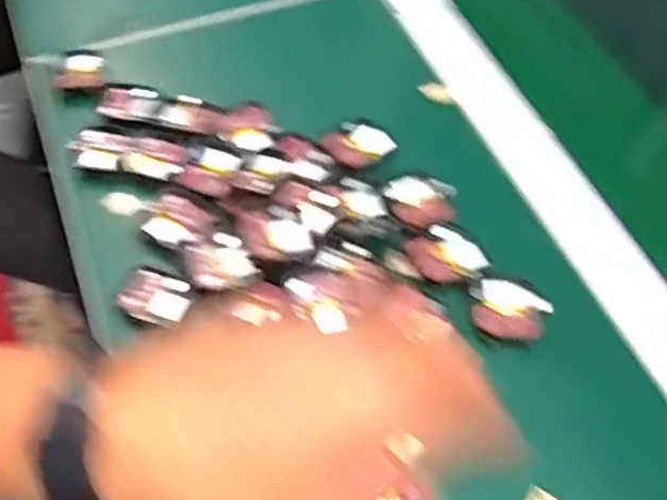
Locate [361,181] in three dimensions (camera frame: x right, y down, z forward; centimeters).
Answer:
(1.6, -4.6, 48.1)

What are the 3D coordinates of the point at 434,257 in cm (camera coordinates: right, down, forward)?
(5.9, 0.5, 43.9)

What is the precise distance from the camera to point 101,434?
219 millimetres

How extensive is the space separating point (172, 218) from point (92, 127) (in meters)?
0.109

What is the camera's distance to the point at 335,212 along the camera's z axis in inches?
17.85

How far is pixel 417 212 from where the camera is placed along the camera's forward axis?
18.60 inches

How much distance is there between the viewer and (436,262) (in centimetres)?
44.0

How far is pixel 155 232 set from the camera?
438mm

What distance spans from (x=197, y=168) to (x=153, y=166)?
31mm

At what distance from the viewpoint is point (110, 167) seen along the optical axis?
0.464 meters

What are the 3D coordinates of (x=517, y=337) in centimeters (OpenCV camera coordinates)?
(10.6, 5.3, 43.0)

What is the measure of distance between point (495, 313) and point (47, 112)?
35.0 centimetres

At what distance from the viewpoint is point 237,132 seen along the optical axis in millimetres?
491

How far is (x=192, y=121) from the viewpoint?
496 millimetres

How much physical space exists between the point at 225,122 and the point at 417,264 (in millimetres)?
172

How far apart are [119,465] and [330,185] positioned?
0.287 m

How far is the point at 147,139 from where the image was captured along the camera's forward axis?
48.3 cm

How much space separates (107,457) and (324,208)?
260 millimetres
